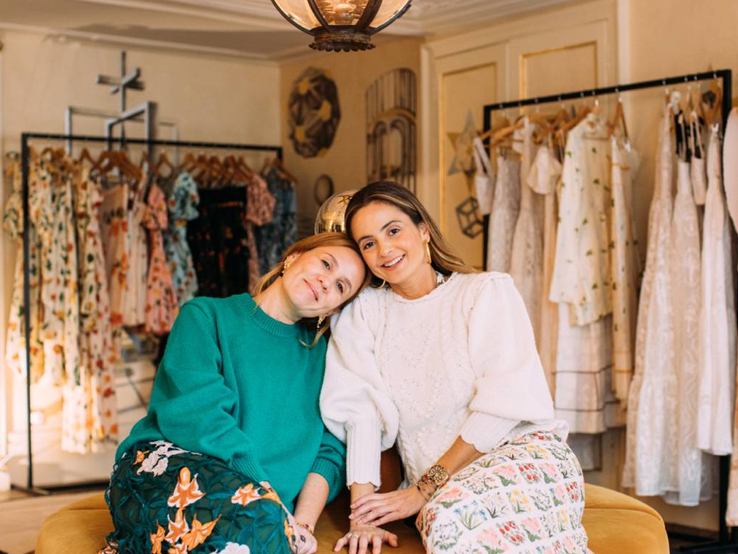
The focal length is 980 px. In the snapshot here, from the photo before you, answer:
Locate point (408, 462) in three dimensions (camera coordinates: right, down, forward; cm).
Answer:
(10, 47, 247)

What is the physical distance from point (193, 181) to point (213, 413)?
12.0 ft

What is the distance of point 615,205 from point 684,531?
4.71 feet

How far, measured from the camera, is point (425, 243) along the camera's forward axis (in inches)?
98.7

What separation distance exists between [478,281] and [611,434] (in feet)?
7.55

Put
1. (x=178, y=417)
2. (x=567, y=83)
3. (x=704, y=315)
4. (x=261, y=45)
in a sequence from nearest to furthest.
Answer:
1. (x=178, y=417)
2. (x=704, y=315)
3. (x=567, y=83)
4. (x=261, y=45)

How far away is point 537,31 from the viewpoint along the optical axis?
479cm

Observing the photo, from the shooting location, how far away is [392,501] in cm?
227

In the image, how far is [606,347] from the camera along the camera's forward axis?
4.30m

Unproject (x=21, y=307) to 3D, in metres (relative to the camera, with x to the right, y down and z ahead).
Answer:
(-1.88, 0.17, 5.31)

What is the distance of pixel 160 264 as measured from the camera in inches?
215

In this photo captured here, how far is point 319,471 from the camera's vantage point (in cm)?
239

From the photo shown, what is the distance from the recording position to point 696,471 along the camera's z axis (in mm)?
3852

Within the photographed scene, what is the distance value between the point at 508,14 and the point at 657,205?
4.64 ft

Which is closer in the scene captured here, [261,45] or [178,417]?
[178,417]

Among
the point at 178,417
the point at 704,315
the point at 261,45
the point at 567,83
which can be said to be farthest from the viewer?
the point at 261,45

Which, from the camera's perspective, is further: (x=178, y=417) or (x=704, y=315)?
(x=704, y=315)

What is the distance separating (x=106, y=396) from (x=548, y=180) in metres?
2.72

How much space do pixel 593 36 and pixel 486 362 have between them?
2.65m

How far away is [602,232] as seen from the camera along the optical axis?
423 cm

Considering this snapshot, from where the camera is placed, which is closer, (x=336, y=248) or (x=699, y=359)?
(x=336, y=248)

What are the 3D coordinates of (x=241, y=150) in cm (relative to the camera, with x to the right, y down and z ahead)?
(-82, -81, 633)

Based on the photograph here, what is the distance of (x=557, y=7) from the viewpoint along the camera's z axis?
467 cm
